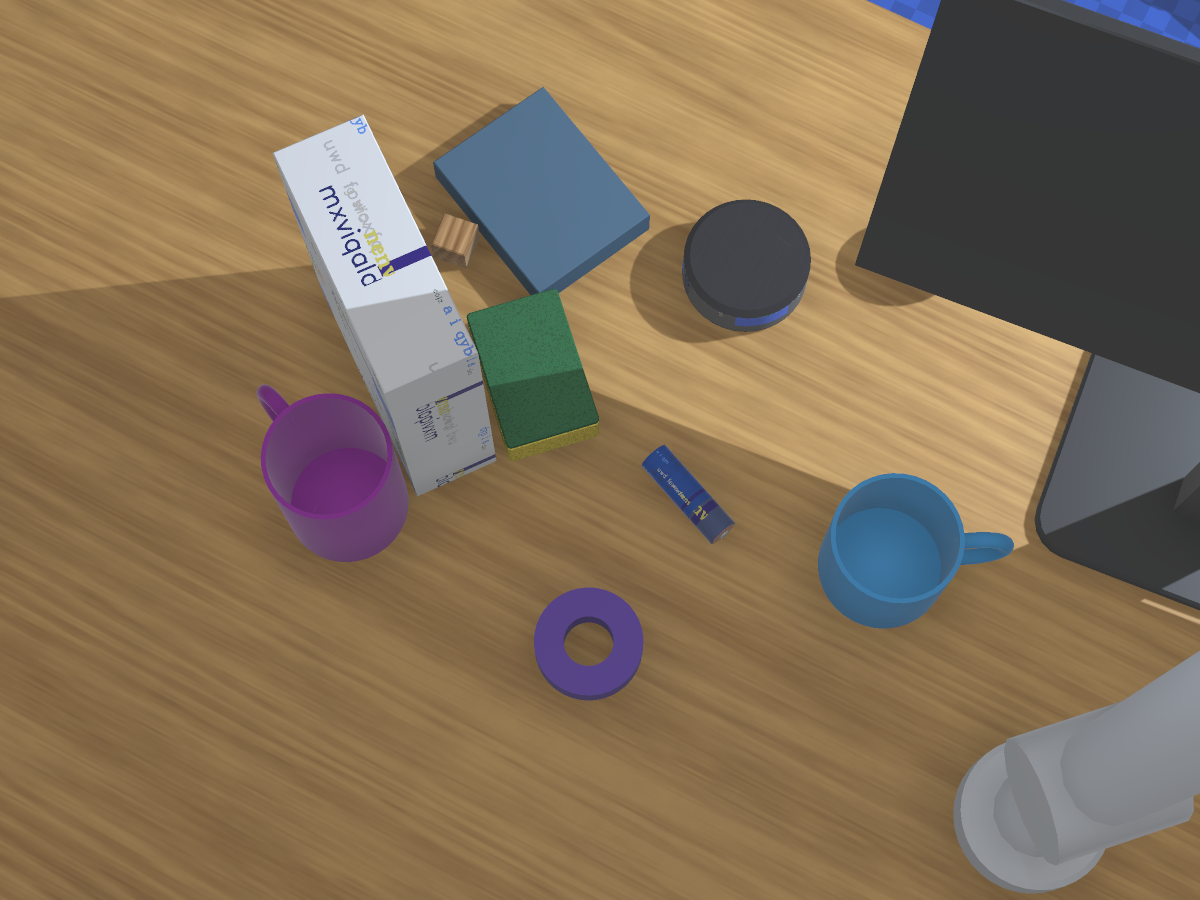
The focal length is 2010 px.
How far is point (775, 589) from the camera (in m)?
1.309
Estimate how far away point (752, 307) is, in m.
1.328
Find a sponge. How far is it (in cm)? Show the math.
Pixel: (533, 375)
Opposite edges: (511, 301), (556, 448)
Size in the image = √((556 − 511)² + (448 − 301)²) = 154 px
True size ≈ 10.2 cm
Depth = focal length × true size / size in the image = 2010 × 10.2 / 154 = 133.1 cm
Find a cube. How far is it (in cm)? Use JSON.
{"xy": [455, 240], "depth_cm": 135.2}
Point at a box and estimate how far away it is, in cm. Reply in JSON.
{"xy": [390, 303], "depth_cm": 113.4}
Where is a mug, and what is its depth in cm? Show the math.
Pixel: (897, 550)
Opposite edges: (826, 594), (953, 505)
Size in the image = √((953 − 826)² + (594 − 505)²) = 155 px
True size ≈ 9.9 cm
Depth = focal length × true size / size in the image = 2010 × 9.9 / 155 = 128.4 cm
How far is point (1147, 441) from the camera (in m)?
1.328
